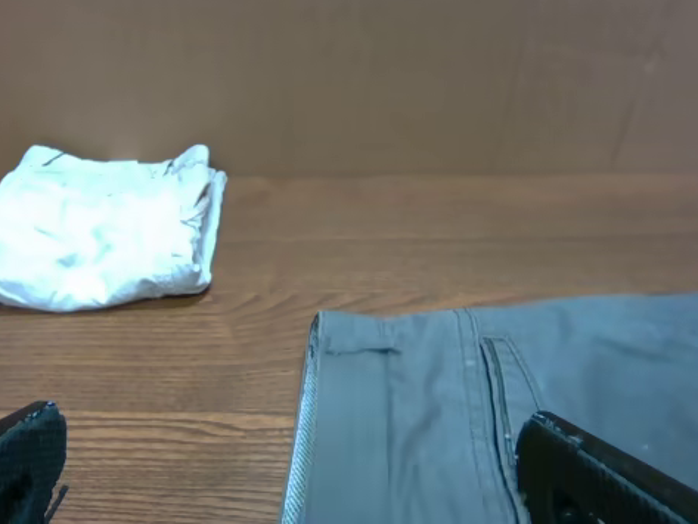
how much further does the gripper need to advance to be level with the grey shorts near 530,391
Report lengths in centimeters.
15.4 cm

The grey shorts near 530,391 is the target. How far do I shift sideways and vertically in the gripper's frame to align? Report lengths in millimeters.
right by 144 mm, then down by 128 mm

